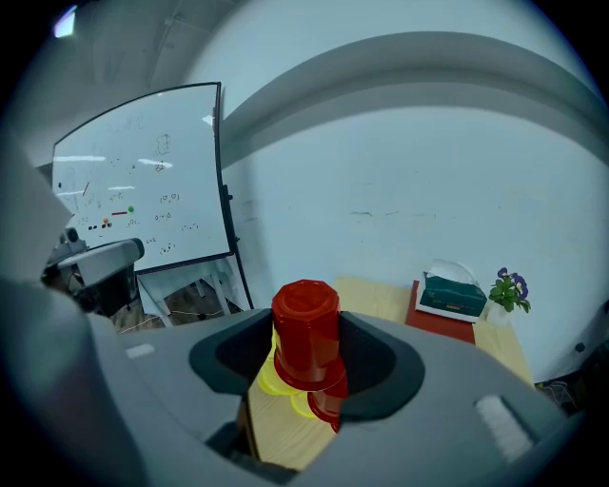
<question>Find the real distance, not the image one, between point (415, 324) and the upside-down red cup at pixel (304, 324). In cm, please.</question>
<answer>around 31.9 centimeters</answer>
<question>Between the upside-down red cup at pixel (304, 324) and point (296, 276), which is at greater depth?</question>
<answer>point (296, 276)</answer>
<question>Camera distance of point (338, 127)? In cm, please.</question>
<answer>around 42.0 centimeters</answer>
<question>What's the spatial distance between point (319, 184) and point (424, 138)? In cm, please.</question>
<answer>around 38.4 centimeters</answer>
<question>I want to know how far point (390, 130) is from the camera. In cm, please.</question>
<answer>around 34.0 centimeters</answer>
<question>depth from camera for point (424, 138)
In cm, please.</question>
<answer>around 29.4 centimeters</answer>
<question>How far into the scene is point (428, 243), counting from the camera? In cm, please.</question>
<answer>around 36.9 centimeters</answer>
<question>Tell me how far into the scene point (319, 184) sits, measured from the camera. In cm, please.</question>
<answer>around 52.2 centimeters</answer>
